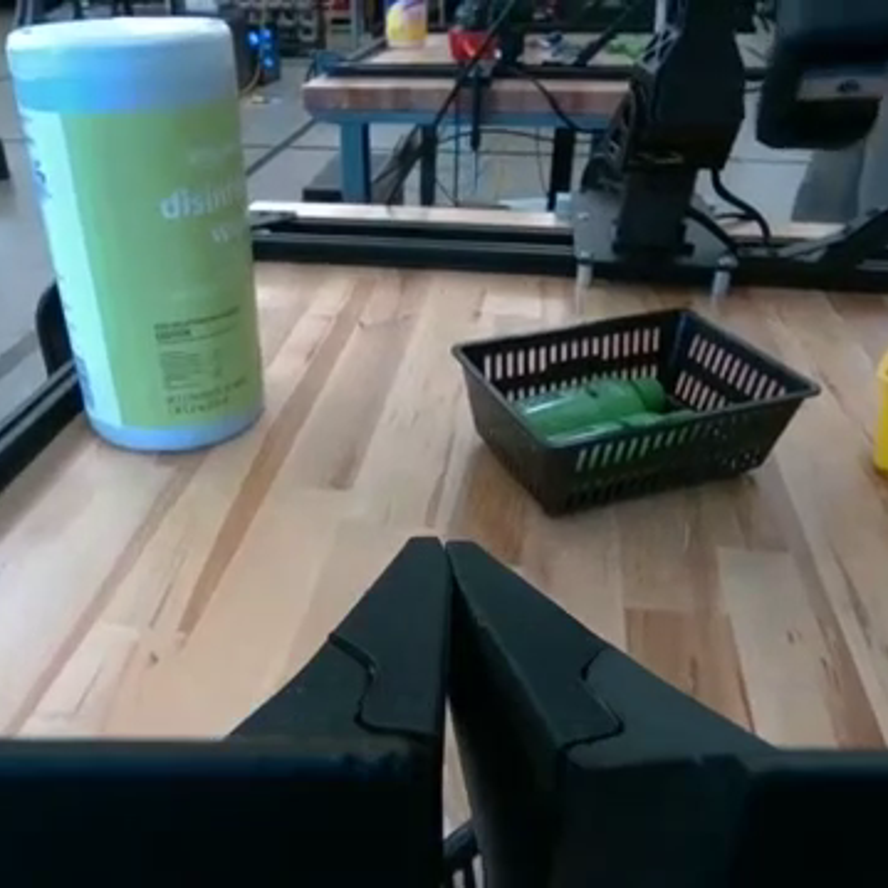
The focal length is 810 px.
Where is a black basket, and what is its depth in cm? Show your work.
Position in the image: (570, 481)
Edge pixels: (480, 434), (807, 378)
Span in pixels = sqrt((807 - 480)**2 + (434 - 378)**2) = 332 px
Real span ~ 16.6 cm
Distance = focal length * real span / span in pixels = 810 * 16.6 / 332 = 40.5 cm
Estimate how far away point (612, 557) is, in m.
0.374
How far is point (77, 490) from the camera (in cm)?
42.9
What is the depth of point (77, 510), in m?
0.414
